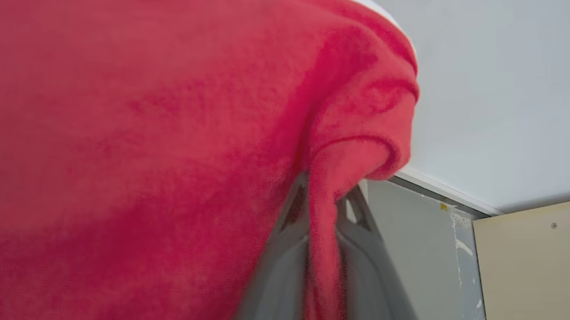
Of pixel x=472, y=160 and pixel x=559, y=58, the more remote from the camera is pixel x=472, y=160.
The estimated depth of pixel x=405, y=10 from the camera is 332 millimeters.
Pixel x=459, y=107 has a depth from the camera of 440 millimeters.
